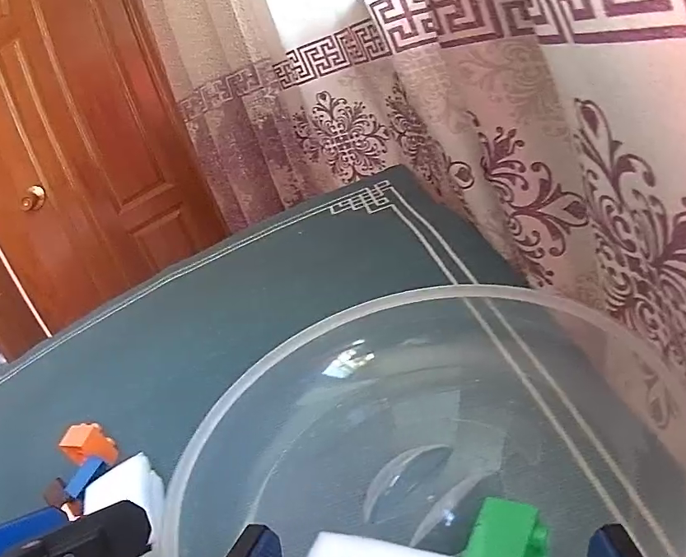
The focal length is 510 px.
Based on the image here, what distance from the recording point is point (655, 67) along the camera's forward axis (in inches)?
4.11

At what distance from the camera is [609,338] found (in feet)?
0.672

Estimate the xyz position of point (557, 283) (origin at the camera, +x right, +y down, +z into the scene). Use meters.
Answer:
(0.118, 0.000, 0.266)

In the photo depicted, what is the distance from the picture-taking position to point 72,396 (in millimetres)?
440

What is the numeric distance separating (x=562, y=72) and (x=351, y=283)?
264 millimetres

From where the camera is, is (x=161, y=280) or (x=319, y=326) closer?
(x=319, y=326)

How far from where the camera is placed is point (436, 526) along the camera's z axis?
180 millimetres

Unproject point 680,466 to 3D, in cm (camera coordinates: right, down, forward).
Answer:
(11.9, 6.2, 14.1)

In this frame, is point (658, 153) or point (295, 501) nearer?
point (658, 153)

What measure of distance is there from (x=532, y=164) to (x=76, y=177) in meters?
1.398

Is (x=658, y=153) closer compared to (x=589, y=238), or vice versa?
(x=658, y=153)

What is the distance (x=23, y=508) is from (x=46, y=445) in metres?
0.075

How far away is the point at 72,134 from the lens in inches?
49.81

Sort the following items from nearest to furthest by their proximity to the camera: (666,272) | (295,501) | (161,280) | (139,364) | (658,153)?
(658,153)
(666,272)
(295,501)
(139,364)
(161,280)

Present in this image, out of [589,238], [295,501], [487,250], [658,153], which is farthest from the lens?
[487,250]

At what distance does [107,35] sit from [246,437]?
54.34 inches

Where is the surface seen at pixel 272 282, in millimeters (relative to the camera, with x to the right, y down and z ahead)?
(-64, 2, 455)

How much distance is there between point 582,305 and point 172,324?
0.377m

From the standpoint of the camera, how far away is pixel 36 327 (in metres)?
1.404

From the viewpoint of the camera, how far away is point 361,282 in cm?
39.0

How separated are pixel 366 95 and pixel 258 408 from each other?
1.513ft

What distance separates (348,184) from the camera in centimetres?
62.8

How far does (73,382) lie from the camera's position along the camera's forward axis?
0.467 meters
